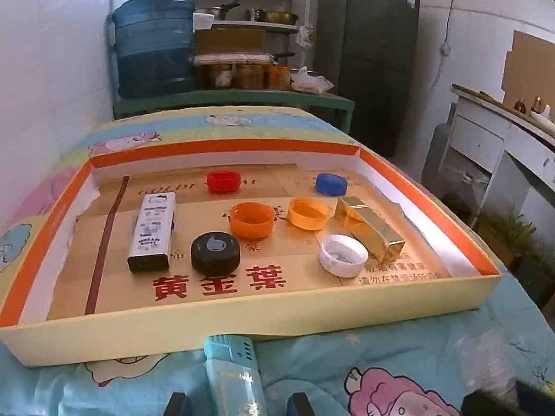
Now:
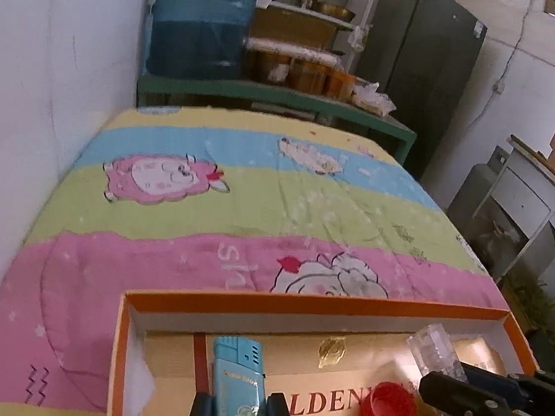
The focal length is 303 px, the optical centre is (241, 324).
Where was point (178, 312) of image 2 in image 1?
[113, 164]
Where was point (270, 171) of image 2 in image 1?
[192, 129]
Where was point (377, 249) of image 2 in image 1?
hidden
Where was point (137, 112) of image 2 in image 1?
[112, 122]
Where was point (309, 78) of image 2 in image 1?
[251, 78]
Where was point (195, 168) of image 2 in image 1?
[143, 137]
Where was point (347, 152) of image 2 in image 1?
[263, 114]
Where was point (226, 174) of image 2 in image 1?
[161, 135]
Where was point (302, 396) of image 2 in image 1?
[173, 185]
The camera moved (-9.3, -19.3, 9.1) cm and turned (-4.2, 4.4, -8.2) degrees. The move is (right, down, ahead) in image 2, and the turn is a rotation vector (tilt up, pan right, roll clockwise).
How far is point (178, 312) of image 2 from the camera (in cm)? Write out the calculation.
Same point in image 1: (113, 164)
Lens distortion: too large to triangulate
Depth by eye ≈ 14.2 cm
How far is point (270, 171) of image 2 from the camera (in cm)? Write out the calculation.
Same point in image 1: (192, 129)
Lens distortion: too large to triangulate
Depth by eye ≈ 29.2 cm
